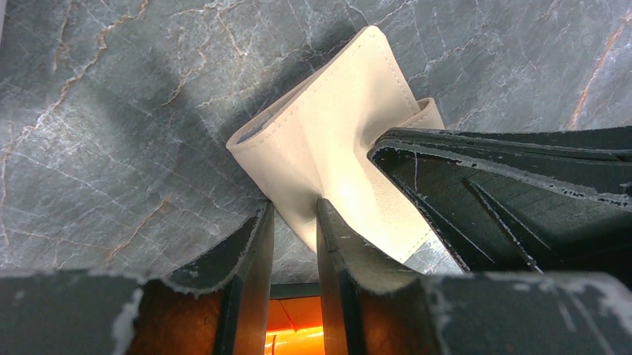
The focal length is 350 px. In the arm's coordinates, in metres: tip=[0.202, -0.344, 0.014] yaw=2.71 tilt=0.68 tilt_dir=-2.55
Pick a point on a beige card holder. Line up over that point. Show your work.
Beige card holder: pixel (300, 147)
Where the gripper would land: (293, 207)
Gap right in the image ~ -0.002 m
Gap up in the image ~ 0.030 m
Image right, in the arm's axes = (cos(yaw), sin(yaw)) = (cos(2.71), sin(2.71)) = (-0.908, 0.418)
Image up, in the arm's axes = (-sin(yaw), cos(yaw)) = (-0.418, -0.908)
Move = gap right * image right + gap up * image up = -0.002 * (-0.908, 0.418) + 0.030 * (-0.418, -0.908) = (-0.011, -0.028) m
New position = tip + move = (0.202, -0.344) + (-0.011, -0.028) = (0.191, -0.372) m
Length of the move = sqrt((-0.011)**2 + (-0.028)**2) = 0.030 m
Already lined up (within 0.02 m)? 0.030 >= 0.02, so no
